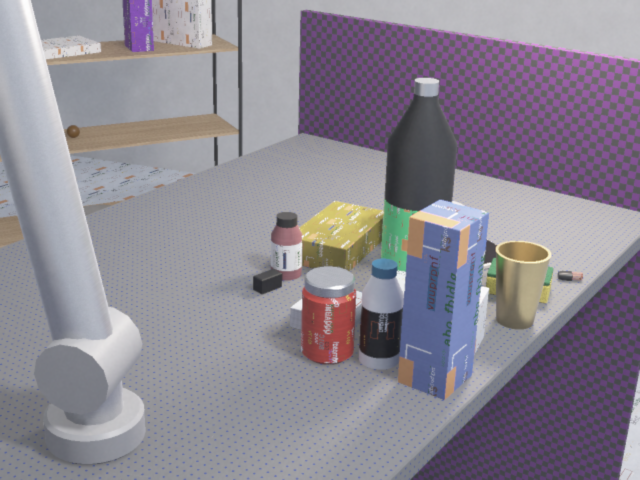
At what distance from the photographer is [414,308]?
1049 millimetres

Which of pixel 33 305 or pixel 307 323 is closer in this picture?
pixel 307 323

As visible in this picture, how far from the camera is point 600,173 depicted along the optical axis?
164.7cm

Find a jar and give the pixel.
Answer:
(328, 315)

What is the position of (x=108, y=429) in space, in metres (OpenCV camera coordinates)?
(-0.211, 0.189, 0.936)

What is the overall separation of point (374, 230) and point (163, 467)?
23.72 inches

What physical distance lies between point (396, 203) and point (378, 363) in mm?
207

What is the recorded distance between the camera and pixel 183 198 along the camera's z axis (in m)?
1.627

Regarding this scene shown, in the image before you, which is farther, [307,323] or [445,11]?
[445,11]

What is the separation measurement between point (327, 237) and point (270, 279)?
0.129 metres

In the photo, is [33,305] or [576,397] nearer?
[33,305]

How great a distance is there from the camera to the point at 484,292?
116.2cm

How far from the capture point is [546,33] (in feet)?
11.544

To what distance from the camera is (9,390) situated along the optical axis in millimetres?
1059

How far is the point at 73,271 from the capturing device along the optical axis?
883 millimetres

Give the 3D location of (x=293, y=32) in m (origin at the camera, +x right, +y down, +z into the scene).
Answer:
(-0.108, -0.848, 3.832)

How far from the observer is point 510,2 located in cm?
351.8

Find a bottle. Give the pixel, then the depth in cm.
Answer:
[286, 246], 131.8 cm

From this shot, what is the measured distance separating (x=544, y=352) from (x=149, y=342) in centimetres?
93.0
